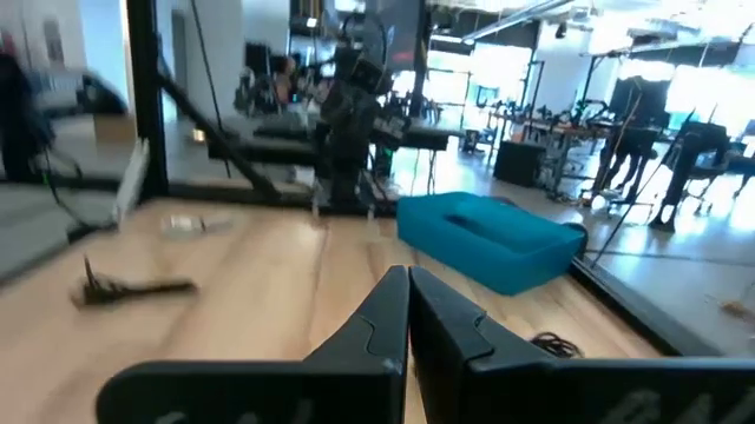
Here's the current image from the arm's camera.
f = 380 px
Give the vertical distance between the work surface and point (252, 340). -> Its height is 0.0 cm.
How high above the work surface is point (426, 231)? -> Its height is 3.8 cm.
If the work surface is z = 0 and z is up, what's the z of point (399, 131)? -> Its height is 18.0 cm.
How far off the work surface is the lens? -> It's 25.0 cm up.
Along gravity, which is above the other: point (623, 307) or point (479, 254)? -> Point (479, 254) is higher.
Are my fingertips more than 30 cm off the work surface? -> No.
